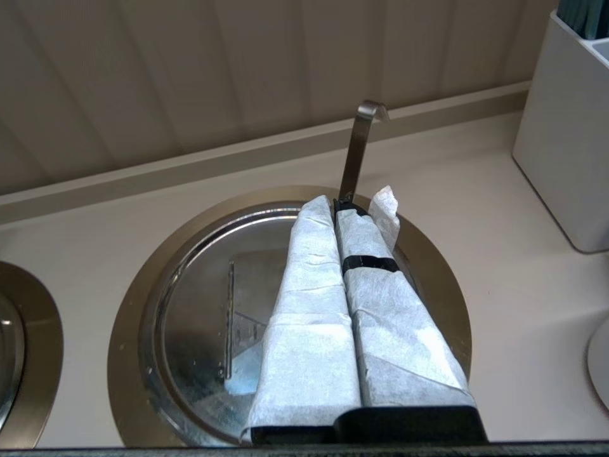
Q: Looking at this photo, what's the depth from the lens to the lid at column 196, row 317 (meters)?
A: It's 0.377 meters away.
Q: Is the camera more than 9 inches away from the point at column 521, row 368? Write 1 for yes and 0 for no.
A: 1
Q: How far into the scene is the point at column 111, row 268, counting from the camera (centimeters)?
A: 41.8 centimeters, roughly.
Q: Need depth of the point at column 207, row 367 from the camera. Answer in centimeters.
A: It's about 34.7 centimeters away.
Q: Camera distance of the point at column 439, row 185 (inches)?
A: Roughly 17.6 inches.
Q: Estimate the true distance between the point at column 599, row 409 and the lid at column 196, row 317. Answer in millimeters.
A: I'd say 335 millimeters.
